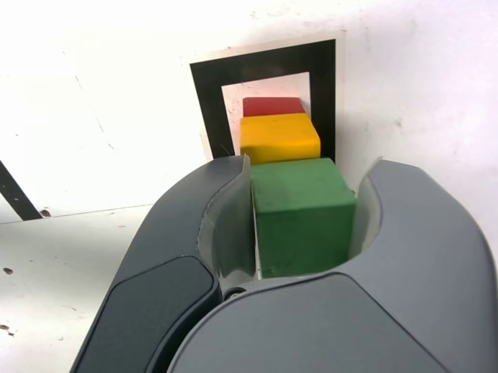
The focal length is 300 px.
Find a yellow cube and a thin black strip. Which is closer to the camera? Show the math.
Yellow cube: at (281, 137), depth ≈ 15.5 cm
Thin black strip: at (12, 193), depth ≈ 26.1 cm
Compare the depths: 15.5 < 26.1
Answer: yellow cube
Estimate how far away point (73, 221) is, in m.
0.28
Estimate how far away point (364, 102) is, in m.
0.22
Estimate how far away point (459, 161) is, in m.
0.25
